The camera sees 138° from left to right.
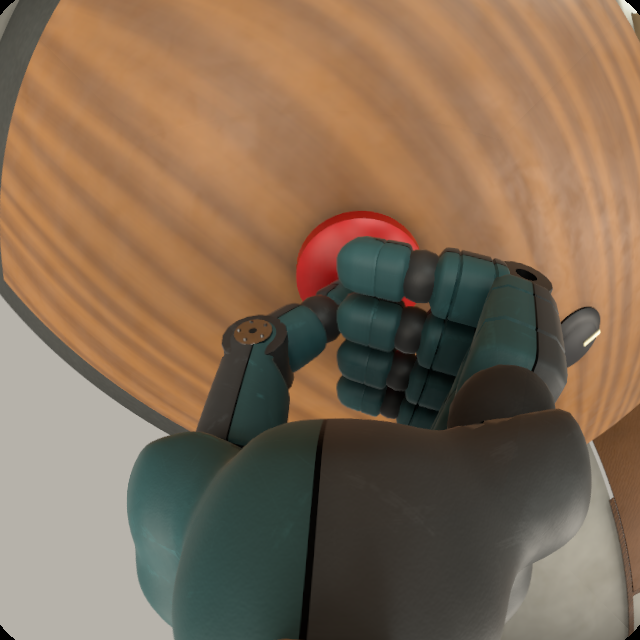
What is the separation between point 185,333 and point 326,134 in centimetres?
21.7

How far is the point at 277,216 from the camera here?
17.2 centimetres

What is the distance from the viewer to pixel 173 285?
21.0cm

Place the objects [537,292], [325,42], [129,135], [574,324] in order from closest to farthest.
[537,292] < [325,42] < [129,135] < [574,324]

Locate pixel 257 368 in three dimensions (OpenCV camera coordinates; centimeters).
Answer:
(-2.5, 1.9, 10.3)

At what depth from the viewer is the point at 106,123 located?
0.119 meters

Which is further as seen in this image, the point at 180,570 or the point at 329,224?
the point at 329,224

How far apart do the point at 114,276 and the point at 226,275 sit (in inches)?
5.08

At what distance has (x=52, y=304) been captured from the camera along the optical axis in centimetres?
23.7

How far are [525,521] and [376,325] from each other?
98 mm

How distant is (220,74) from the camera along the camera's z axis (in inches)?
4.32

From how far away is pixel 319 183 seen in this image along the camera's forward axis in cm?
15.6

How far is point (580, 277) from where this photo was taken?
17.0cm

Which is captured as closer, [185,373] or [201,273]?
[201,273]

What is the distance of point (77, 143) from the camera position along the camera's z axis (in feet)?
0.407

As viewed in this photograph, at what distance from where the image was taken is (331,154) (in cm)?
14.4

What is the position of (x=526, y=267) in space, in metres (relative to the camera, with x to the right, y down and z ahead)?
(0.086, -0.022, 0.086)

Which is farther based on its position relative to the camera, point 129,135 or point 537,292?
point 129,135

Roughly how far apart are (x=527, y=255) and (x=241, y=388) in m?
0.228

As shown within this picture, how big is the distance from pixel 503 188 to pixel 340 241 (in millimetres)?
127

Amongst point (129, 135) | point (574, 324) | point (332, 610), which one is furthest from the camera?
point (574, 324)

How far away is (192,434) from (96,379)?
2821mm

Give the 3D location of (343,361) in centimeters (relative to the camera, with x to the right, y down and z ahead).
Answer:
(1.2, 2.2, 14.0)
